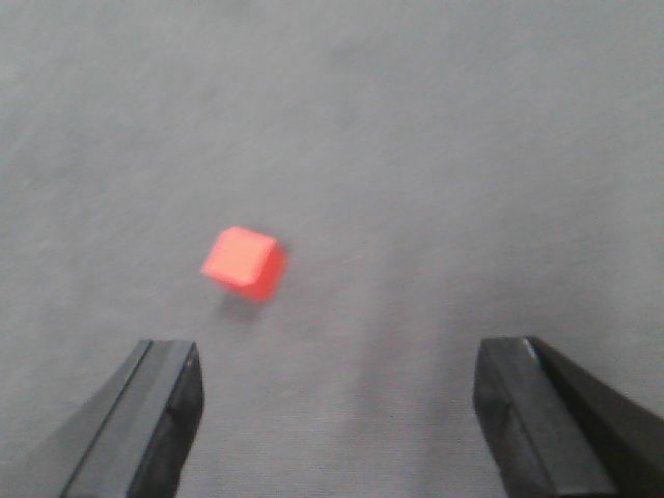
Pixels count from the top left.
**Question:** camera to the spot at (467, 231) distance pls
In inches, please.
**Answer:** 14.3 inches.

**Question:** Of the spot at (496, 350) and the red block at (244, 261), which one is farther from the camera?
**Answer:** The red block at (244, 261).

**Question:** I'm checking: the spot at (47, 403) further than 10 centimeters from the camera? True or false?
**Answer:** True.

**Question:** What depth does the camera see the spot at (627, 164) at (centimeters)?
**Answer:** 36.3 centimeters.

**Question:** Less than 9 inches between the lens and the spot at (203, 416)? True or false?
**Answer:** False.

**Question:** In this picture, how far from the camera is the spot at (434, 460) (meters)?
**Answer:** 0.300 meters.

